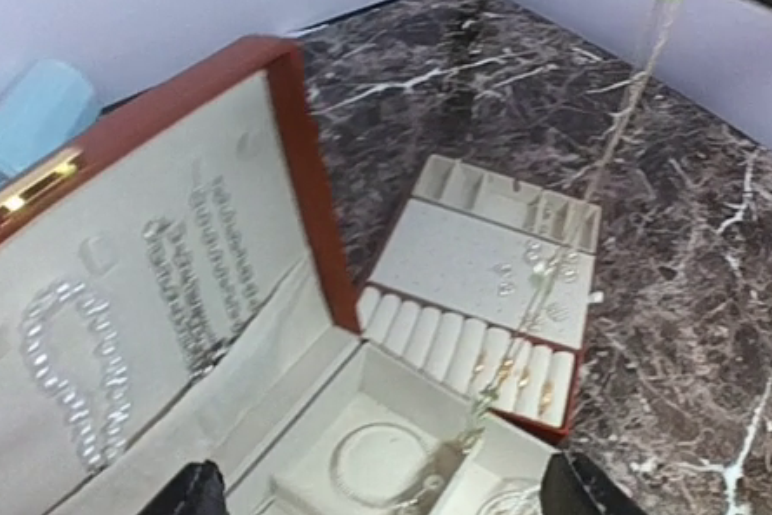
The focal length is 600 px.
Input: Would a person facing the camera need to reach to their right to get the lid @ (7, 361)?
Output: Yes
Input: If x were measured leftward from the right edge, which of the lid and the image centre would have the higher x, the centre or the object?
Output: The object
